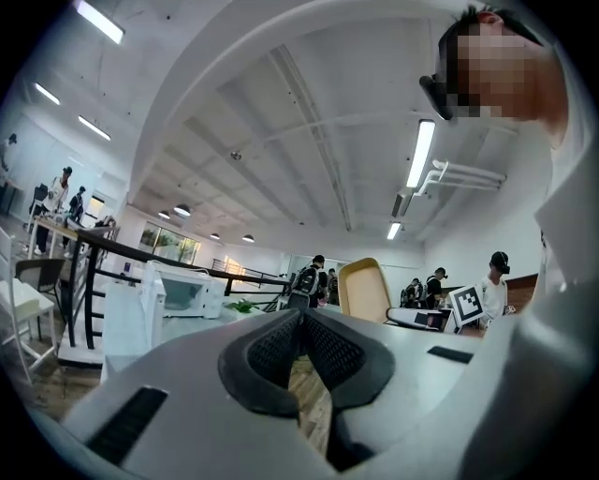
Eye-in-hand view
1m — is pixel (x=400, y=171) closer than that to the camera? (yes/no)
No.

Any microwave in view? (yes/no)
Yes.

How far would I have to move to get from pixel (x=296, y=242) to pixel (x=180, y=192) in a straight line? Answer in meters. Just the number.
5.89

